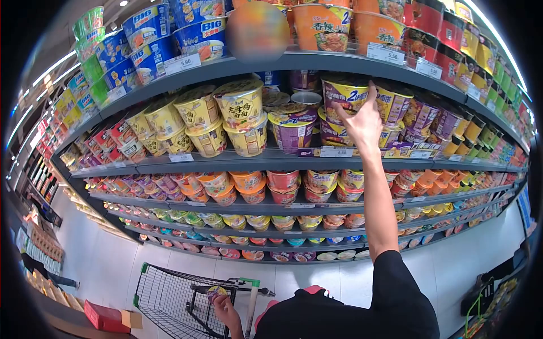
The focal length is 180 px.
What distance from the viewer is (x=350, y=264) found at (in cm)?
128.2

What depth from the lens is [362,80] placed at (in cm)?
36.9

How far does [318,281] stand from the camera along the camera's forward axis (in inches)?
51.53

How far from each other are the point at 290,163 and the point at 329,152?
0.136 m

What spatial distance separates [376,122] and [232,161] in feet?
1.480

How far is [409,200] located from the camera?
0.659m

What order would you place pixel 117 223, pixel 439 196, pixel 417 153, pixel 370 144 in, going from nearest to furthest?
pixel 370 144
pixel 417 153
pixel 439 196
pixel 117 223

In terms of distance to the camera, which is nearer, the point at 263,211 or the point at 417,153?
the point at 417,153

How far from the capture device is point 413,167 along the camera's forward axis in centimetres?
52.5

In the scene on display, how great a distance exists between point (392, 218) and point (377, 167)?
122 mm

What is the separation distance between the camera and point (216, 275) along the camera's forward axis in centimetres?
141.0

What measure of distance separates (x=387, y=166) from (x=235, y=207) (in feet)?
2.125

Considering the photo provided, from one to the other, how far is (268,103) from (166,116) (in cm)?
33.2

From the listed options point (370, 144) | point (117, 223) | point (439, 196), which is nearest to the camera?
point (370, 144)

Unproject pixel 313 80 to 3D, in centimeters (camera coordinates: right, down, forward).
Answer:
(14.1, -34.9, 55.0)

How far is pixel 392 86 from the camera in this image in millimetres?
362

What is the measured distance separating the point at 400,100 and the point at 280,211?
0.614 meters

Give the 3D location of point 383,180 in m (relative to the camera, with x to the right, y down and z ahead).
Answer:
(0.245, 0.006, 0.338)

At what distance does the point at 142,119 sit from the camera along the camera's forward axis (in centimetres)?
44.8

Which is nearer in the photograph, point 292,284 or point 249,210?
point 249,210

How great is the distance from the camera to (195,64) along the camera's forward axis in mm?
296

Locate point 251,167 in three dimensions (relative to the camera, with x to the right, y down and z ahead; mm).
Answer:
(-76, -34, 594)
